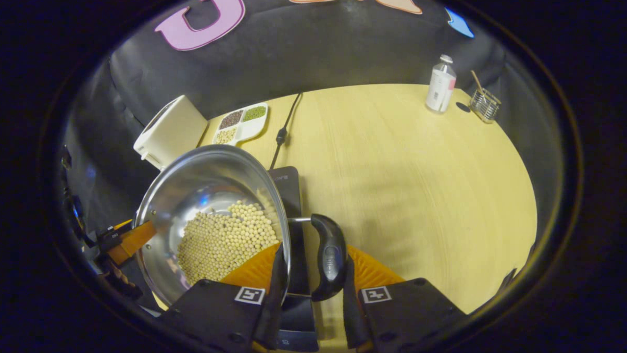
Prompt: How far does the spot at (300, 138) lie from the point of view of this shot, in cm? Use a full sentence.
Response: From the lens, the spot at (300, 138) is about 33.8 centimeters away.

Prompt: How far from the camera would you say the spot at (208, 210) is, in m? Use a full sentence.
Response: Seen from the camera, the spot at (208, 210) lies at a depth of 0.212 meters.

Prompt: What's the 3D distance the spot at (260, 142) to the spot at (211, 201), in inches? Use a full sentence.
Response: The actual distance between the spot at (260, 142) and the spot at (211, 201) is close to 7.5 inches.

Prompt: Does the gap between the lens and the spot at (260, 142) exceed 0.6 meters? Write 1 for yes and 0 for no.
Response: 0

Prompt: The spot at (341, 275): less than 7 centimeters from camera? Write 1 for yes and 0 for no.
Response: 0

